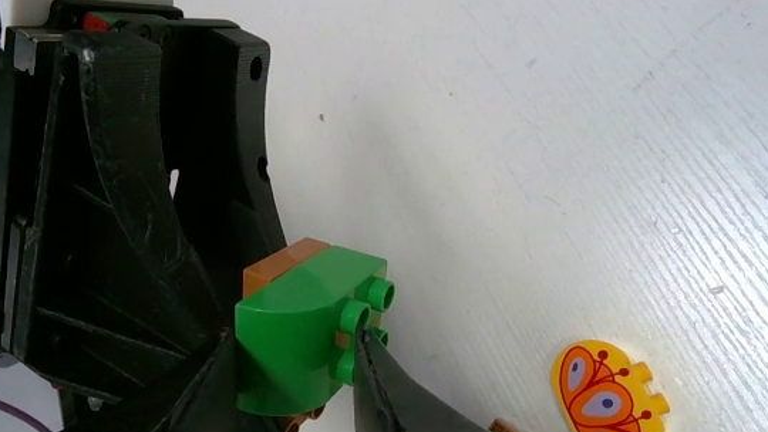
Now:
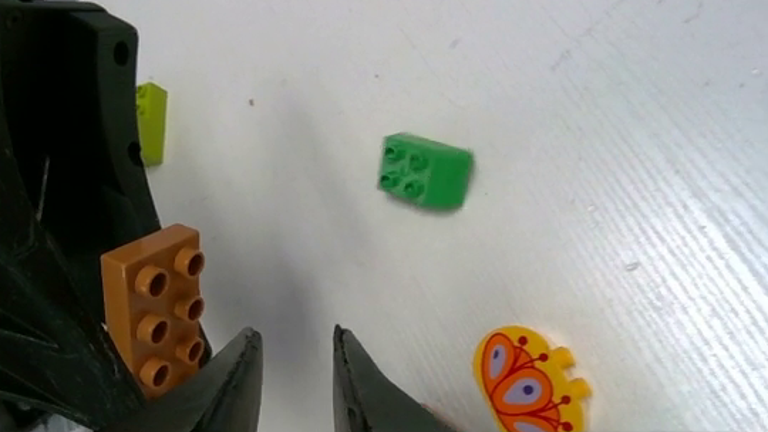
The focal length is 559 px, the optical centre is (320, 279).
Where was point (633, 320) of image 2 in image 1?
[718, 342]
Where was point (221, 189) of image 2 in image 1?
[291, 202]
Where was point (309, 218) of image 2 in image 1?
[382, 232]
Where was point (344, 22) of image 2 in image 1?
[418, 39]
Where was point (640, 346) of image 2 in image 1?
[726, 368]
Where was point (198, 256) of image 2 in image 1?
moved
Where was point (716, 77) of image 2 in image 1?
out of view
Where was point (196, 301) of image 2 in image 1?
moved
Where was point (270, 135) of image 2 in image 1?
[342, 150]
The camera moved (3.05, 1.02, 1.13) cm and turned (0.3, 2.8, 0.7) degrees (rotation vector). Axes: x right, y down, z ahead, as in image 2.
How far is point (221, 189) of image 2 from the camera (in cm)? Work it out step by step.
Same point in image 1: (291, 202)
Lens distortion: small
With the camera's turn undone = (291, 202) rotated by (-0.3, -2.8, -0.7) degrees = (263, 205)
Shift in x = 263 - 221 = 42 px
Pixels from centre = 263 - 320 = -57 px
Depth = (focal length * move right - pixels from centre * move ahead) / shift = (559 * 3.05 - (-57) * 1.13) / 42 = (1704.95 - (-64.41)) / 42 = 1769.36 / 42 = 42.1 cm
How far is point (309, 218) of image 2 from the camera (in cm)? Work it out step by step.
Same point in image 1: (382, 232)
Lens distortion: small
With the camera's turn undone = (382, 232) rotated by (-0.3, -2.8, -0.7) degrees = (354, 235)
Shift in x = 354 - 309 = 45 px
Pixels from centre = 354 - 320 = 34 px
Depth = (focal length * move right - pixels from centre * move ahead) / shift = (559 * 3.05 - 34 * 1.13) / 45 = (1704.95 - 38.42) / 45 = 1666.53 / 45 = 37.0 cm
